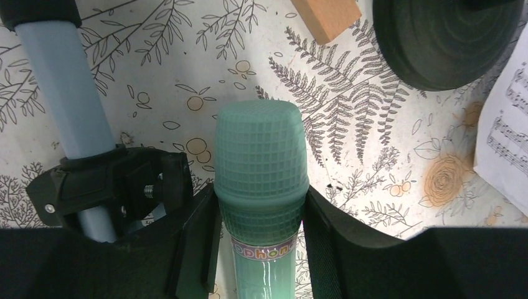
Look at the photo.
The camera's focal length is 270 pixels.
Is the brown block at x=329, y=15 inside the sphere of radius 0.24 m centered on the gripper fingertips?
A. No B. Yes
B
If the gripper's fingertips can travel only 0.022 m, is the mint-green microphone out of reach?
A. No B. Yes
B
